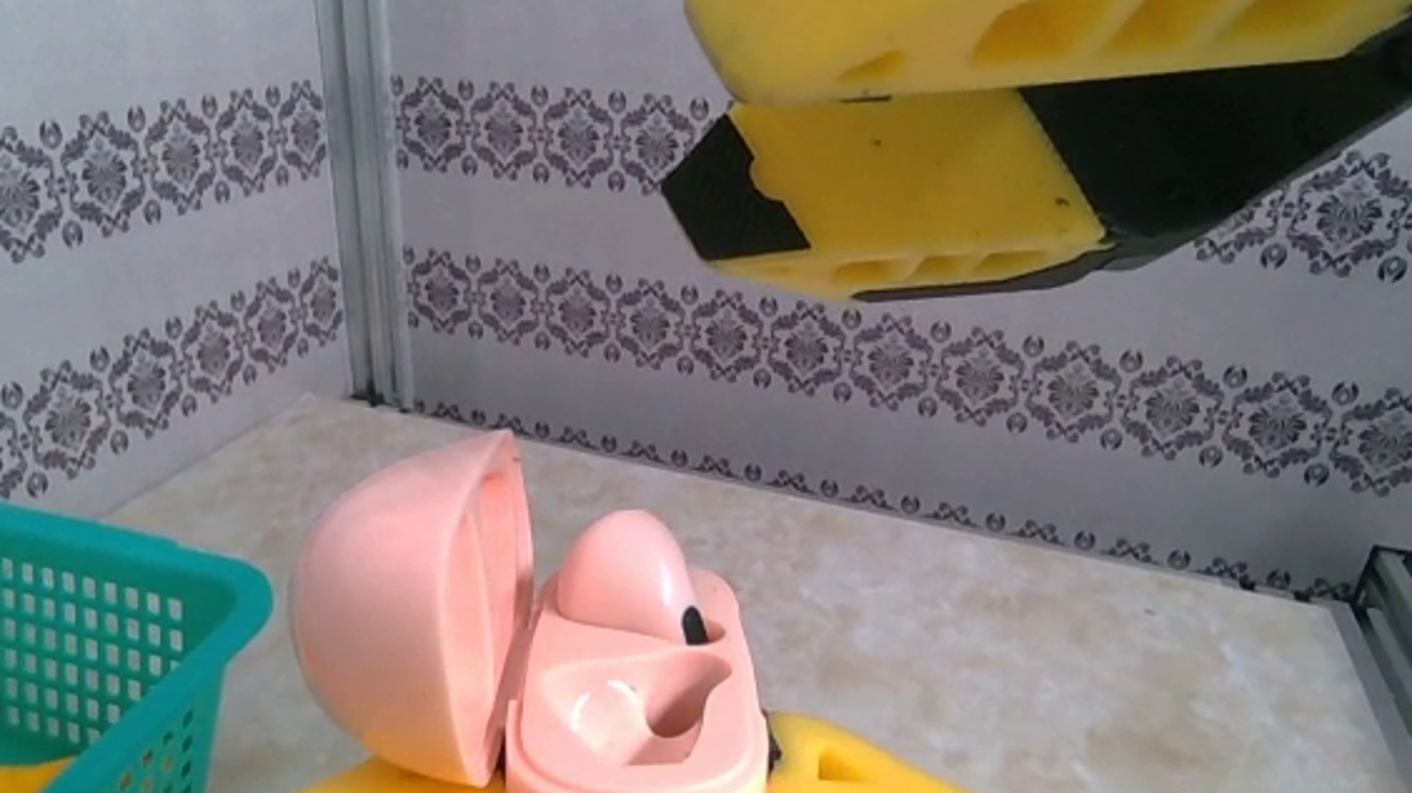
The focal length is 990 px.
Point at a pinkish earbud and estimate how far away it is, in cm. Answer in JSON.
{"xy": [624, 579], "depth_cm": 9.4}
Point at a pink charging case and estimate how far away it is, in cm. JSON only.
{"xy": [624, 724], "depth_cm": 8.2}
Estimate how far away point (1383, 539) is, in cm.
60.8
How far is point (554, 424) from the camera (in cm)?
81.1
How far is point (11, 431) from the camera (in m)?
0.545
